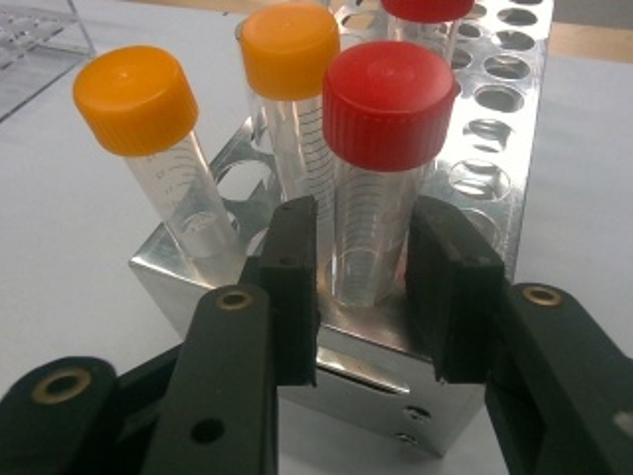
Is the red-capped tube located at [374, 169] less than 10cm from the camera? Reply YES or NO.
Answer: YES
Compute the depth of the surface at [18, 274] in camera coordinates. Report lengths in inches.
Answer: Roughly 8.5in.
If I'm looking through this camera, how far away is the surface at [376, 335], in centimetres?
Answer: Roughly 10.3cm from the viewpoint.
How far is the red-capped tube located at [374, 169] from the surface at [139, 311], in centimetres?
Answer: About 16.7cm, straight-line.
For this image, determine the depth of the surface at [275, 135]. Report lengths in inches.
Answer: About 3.9in from the camera.
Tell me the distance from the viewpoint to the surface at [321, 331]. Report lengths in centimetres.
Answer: It's roughly 10.8cm from the lens.
